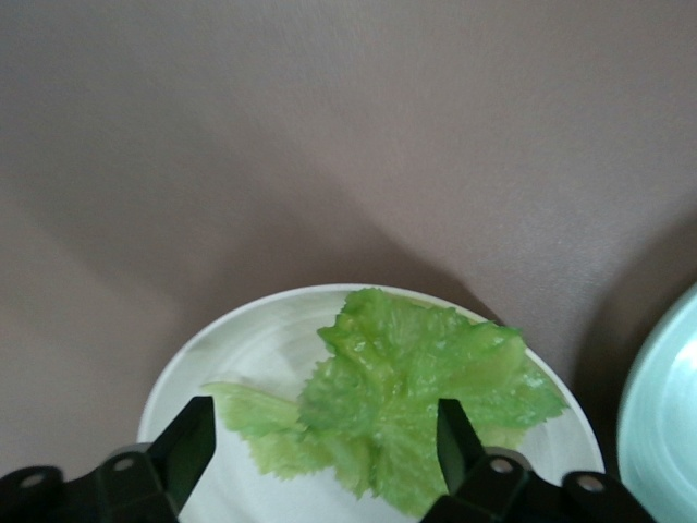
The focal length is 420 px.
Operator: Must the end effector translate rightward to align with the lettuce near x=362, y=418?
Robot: Yes
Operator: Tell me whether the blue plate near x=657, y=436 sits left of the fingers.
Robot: No
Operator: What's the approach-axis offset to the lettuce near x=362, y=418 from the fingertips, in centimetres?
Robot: Roughly 2.7 centimetres
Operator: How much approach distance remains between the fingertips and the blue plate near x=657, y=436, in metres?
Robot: Roughly 0.026 metres
